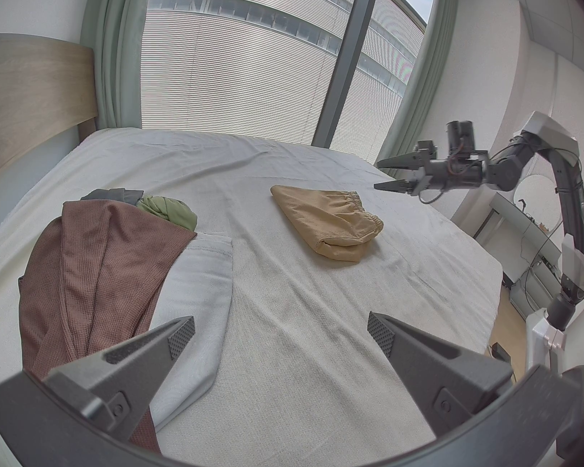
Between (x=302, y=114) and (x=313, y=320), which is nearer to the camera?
(x=313, y=320)

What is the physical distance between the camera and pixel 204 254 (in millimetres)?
269

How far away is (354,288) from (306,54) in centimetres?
151.1

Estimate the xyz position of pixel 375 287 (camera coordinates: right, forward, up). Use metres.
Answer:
(0.174, 0.367, -0.113)

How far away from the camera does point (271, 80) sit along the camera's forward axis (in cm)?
102.3

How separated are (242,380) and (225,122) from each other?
1.32 metres

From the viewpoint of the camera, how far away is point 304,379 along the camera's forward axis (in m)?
0.20

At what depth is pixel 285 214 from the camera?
47.2cm

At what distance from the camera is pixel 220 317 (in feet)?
0.73

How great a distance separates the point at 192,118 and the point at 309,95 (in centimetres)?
87.7

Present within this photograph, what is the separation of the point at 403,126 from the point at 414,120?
181 mm

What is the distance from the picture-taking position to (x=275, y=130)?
1.27 meters

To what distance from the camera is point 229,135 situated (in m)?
0.98

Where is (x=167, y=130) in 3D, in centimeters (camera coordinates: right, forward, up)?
(-69.3, 82.0, 57.4)

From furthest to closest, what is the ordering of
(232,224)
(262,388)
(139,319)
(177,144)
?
(177,144), (232,224), (262,388), (139,319)

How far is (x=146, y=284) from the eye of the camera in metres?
0.19

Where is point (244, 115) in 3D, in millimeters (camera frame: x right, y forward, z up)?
(-310, 1097, 799)

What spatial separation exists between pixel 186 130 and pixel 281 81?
724 millimetres

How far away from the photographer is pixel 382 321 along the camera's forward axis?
81 millimetres

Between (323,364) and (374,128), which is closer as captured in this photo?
(323,364)

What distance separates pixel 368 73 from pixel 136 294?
1.90 metres

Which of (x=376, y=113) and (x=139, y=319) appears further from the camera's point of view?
(x=376, y=113)

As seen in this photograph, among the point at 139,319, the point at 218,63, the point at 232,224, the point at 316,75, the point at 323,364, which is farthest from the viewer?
the point at 316,75
